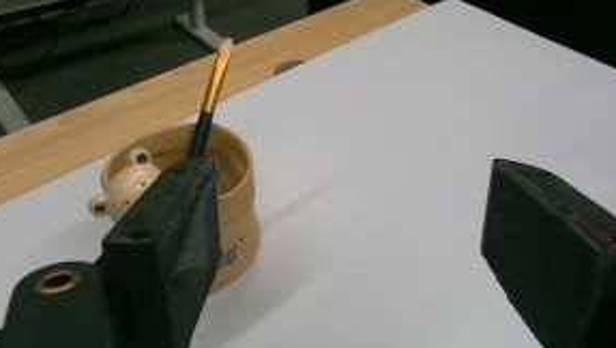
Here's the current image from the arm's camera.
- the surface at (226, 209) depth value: 236 mm
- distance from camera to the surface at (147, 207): 80 mm
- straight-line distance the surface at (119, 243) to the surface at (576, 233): 70 mm
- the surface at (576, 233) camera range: 73 mm
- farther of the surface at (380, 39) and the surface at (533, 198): the surface at (380, 39)
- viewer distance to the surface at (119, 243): 68 mm
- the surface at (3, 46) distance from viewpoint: 1727 mm
